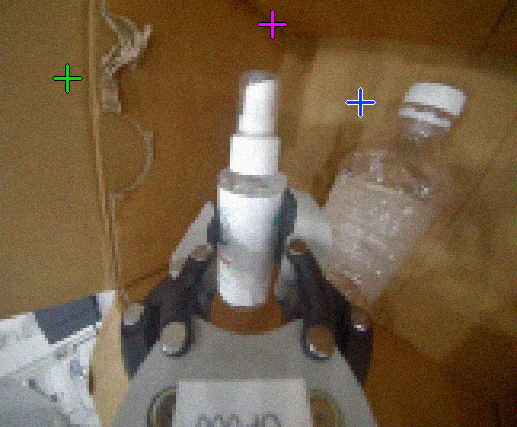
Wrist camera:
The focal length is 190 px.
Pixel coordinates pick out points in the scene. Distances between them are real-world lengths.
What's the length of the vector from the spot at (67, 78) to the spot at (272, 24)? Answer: Around 15.9 cm.
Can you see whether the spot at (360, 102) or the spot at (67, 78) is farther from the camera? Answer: I think the spot at (360, 102).
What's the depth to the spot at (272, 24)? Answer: Depth: 15.8 cm.
